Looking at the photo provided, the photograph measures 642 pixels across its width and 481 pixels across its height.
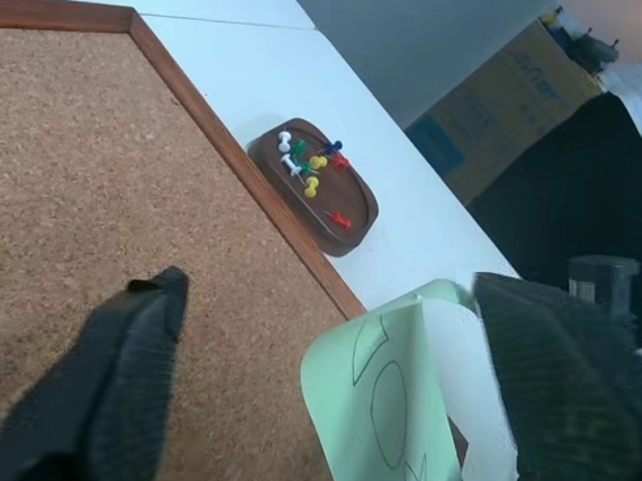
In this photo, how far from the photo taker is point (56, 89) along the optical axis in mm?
203

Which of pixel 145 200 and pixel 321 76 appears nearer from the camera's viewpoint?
pixel 145 200

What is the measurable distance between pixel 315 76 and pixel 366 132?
2.80 inches

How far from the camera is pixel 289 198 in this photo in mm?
300

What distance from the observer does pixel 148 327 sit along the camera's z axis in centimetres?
8.1

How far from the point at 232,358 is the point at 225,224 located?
0.222ft

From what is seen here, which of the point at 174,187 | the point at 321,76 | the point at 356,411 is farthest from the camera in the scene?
the point at 321,76

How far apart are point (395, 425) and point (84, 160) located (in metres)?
0.148

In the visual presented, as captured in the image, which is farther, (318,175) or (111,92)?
(318,175)

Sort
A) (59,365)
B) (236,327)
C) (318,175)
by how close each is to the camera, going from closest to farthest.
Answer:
(59,365), (236,327), (318,175)

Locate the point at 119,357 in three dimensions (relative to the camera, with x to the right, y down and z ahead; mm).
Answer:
(-28, 16, 69)

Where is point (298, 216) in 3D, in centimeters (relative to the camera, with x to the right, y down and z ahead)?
(-1.3, -1.4, 30.4)

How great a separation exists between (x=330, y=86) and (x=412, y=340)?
1.319ft

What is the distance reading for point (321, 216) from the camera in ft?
0.996

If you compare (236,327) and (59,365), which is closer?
(59,365)

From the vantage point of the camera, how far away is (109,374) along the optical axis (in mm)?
66

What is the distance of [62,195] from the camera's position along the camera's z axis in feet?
0.576

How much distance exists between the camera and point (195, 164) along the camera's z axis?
24.2 centimetres

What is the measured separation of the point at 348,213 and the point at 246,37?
0.185 m

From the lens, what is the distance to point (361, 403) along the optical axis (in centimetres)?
12.2

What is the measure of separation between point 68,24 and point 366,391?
0.215m

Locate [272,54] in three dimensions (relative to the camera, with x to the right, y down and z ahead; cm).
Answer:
(-4.1, -15.8, 43.6)

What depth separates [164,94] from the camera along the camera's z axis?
10.06 inches
